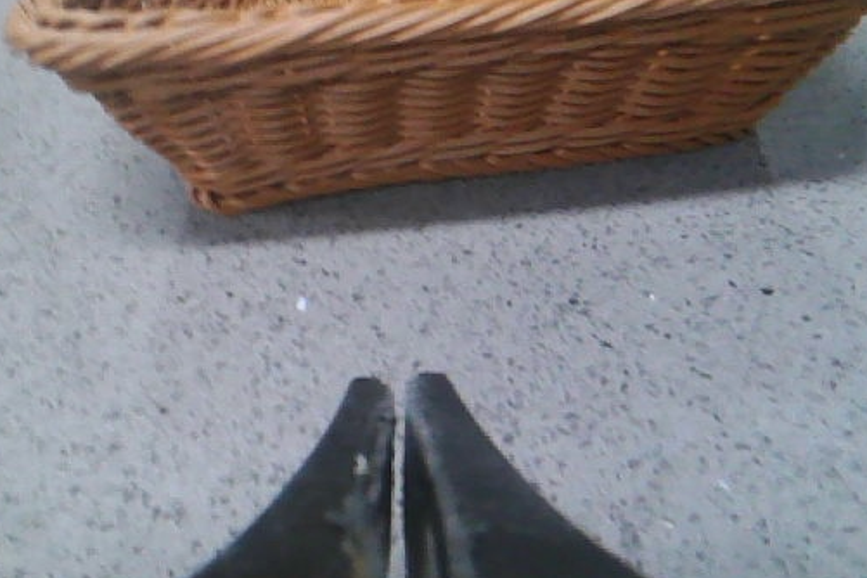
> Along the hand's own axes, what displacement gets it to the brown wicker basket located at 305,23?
left by 0.018 meters, then up by 0.049 meters, then forward by 0.103 meters
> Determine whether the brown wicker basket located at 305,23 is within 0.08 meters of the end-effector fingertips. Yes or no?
no
